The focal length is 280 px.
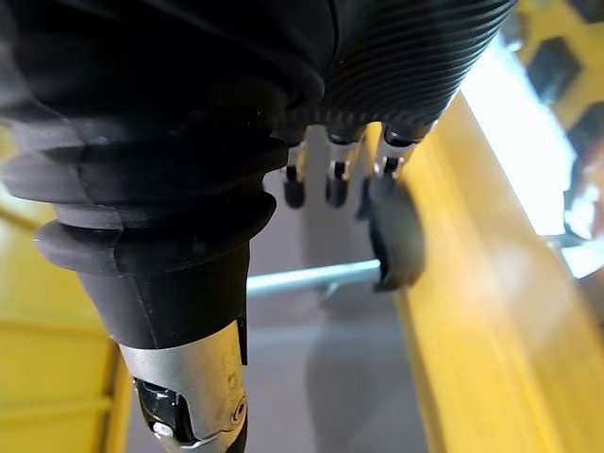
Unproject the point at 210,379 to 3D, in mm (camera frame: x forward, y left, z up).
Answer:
(89, 26, -44)

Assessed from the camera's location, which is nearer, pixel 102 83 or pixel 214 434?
pixel 102 83

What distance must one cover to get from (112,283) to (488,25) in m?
0.107

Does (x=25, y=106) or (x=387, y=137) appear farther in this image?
(x=387, y=137)

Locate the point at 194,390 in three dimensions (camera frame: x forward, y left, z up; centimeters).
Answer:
(8.9, 3.1, -4.8)

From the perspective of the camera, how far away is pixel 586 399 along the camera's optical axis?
148mm

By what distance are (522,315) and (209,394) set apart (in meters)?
0.196

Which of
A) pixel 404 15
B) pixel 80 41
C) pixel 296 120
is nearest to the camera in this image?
pixel 80 41

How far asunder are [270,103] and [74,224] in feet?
0.161

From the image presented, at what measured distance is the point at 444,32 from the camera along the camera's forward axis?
2.59 inches

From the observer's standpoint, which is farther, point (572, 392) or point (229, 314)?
point (572, 392)

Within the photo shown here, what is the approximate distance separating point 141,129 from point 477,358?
234 millimetres

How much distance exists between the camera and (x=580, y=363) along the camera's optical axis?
0.157m

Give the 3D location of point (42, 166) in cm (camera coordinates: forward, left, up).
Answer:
(5.2, 4.6, 1.3)

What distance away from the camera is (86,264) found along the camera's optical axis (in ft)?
0.197

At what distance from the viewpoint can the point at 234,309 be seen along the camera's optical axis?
0.271 ft

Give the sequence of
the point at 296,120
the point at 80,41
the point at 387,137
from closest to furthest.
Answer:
the point at 80,41 → the point at 296,120 → the point at 387,137

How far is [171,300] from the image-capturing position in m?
0.073

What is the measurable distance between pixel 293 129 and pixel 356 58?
0.093ft

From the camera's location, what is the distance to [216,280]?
0.244 ft

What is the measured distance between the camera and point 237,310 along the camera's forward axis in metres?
0.084

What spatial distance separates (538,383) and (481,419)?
4.3 cm

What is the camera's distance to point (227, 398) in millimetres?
95
